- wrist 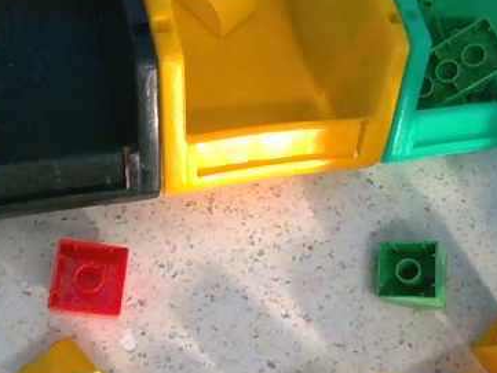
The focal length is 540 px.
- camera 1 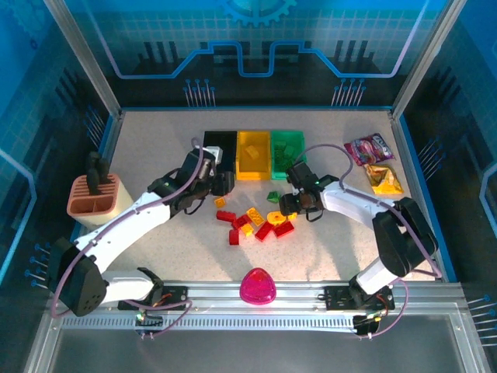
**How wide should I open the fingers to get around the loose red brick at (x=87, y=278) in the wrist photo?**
I'd estimate 0.032 metres.

